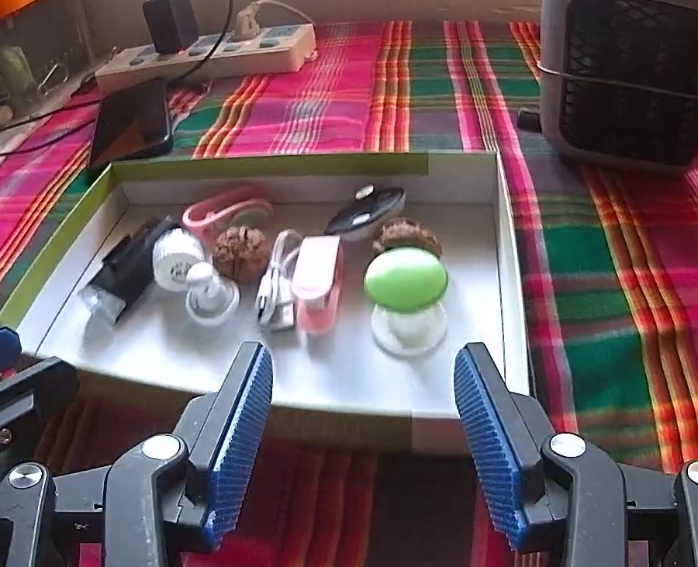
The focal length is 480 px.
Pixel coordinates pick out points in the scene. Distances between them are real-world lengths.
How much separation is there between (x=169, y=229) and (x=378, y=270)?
0.126 m

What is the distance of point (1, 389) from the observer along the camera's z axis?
0.380 ft

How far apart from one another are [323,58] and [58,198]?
283mm

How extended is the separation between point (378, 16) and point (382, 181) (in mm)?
376

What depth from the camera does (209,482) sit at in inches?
3.00

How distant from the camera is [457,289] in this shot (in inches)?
8.62

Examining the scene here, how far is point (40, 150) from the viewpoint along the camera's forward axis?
39.4 centimetres

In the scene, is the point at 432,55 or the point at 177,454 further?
the point at 432,55

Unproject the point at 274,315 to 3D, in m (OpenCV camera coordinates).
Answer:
(-0.034, 0.015, 0.215)

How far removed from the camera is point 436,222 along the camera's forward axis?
249 mm

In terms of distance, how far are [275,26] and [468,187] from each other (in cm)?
33.4

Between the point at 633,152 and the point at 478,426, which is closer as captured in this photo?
the point at 478,426

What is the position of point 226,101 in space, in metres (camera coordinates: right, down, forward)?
(-0.107, -0.156, 0.383)

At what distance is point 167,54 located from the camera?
448 millimetres

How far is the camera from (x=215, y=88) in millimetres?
417

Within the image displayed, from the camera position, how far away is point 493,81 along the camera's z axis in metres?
0.365

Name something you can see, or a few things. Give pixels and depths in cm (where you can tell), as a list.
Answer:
- pink clip (318,274): 20.5 cm
- power strip (208,52): 42.6 cm
- shallow white box (506,257)
- phone (134,118): 37.6 cm
- grey heater (634,63): 20.6 cm

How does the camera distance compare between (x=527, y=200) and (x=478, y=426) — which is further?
(x=527, y=200)
